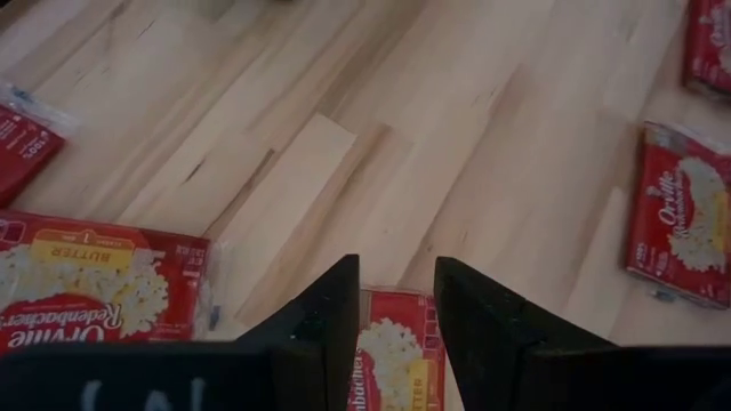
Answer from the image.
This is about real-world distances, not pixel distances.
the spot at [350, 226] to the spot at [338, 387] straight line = 23 centimetres
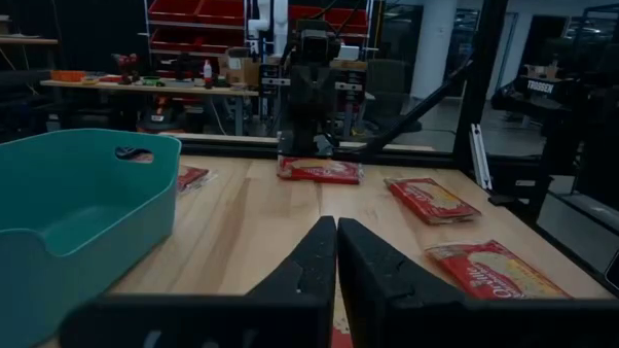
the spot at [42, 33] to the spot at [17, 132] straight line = 122 centimetres
